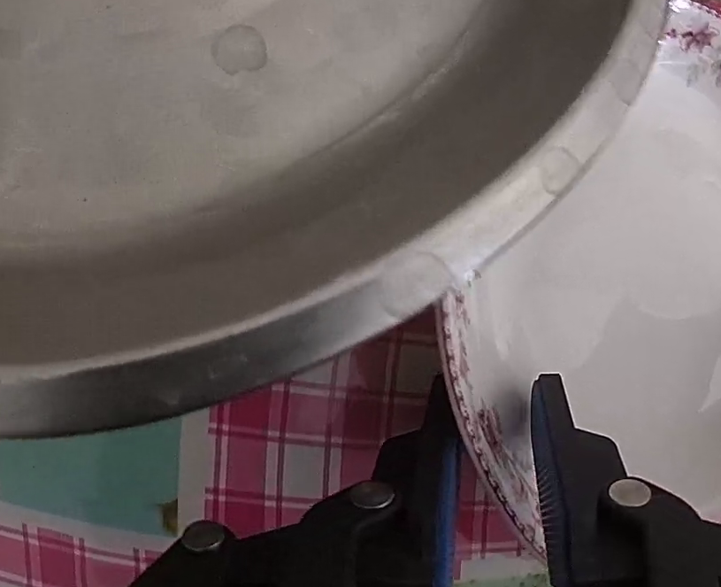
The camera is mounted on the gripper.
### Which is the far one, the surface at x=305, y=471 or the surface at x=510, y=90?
surface at x=305, y=471

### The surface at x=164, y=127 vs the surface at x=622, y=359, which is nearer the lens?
surface at x=164, y=127

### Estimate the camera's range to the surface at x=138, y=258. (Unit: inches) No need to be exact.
3

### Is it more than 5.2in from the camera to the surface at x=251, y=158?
No

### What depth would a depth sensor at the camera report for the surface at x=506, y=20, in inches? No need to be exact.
4

